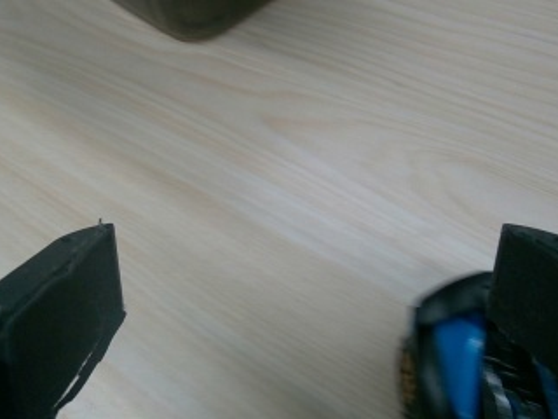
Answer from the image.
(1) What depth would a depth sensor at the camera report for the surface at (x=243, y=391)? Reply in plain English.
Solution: The surface at (x=243, y=391) sits about 13.9cm away.
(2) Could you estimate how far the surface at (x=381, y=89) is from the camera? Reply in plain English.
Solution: About 20.9cm.
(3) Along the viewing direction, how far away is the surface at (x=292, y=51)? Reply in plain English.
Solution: Looks like 22.8cm.
